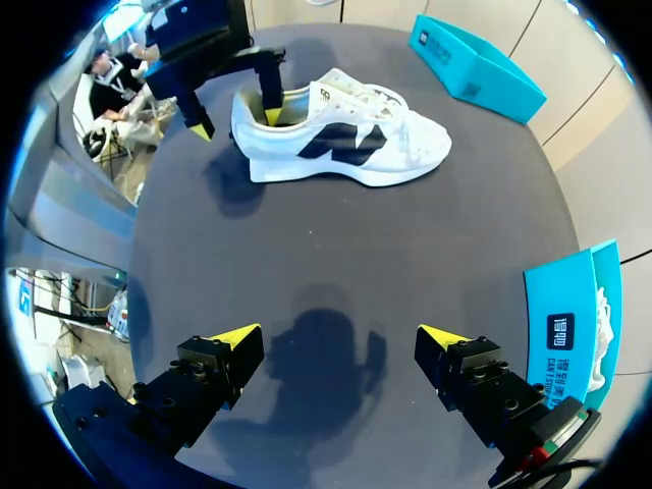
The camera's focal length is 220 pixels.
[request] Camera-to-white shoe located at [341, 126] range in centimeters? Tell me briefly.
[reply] It's about 19.1 centimeters away.
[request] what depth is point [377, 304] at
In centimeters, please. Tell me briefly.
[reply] Its depth is about 23.4 centimeters.
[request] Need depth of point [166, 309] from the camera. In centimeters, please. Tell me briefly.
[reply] It's about 21.0 centimeters away.
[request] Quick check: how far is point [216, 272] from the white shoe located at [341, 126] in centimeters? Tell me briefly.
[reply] approx 21.8 centimeters
